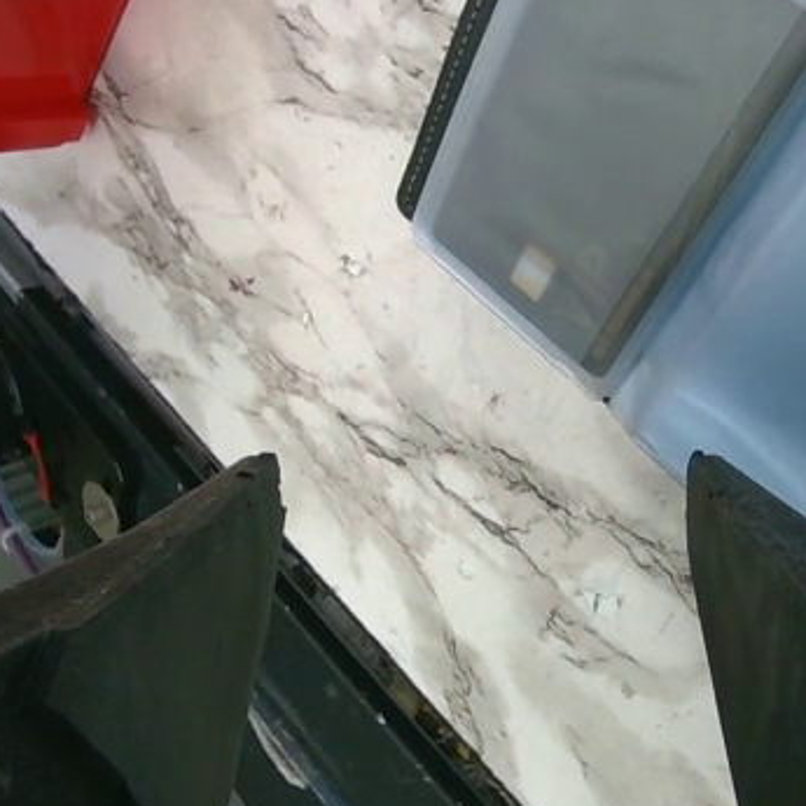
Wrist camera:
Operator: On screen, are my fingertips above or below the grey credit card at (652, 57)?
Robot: below
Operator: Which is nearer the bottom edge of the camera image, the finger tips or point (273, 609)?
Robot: point (273, 609)
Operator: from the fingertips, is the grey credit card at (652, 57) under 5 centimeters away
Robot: no
